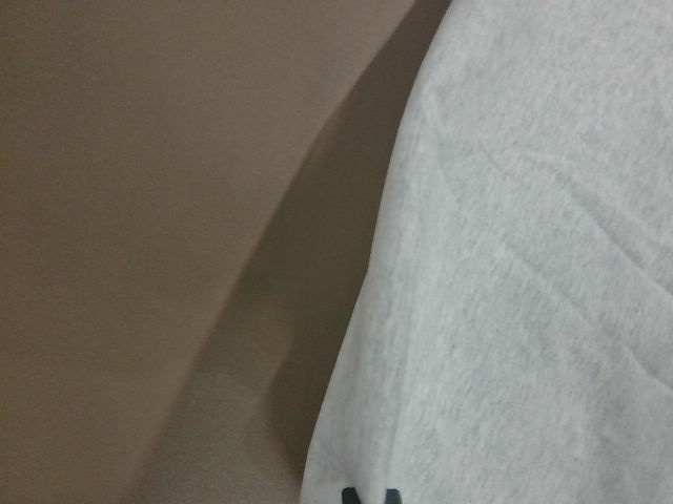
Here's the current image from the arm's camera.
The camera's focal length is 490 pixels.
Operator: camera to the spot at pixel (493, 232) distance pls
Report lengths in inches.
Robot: 8.9
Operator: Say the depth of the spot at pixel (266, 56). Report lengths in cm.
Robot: 19.2
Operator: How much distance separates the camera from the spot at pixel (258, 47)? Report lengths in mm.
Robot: 191
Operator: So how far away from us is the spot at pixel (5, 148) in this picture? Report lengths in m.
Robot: 0.165
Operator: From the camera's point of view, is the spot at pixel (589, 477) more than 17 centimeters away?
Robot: Yes.
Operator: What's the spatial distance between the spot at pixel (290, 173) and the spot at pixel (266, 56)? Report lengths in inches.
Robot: 1.8
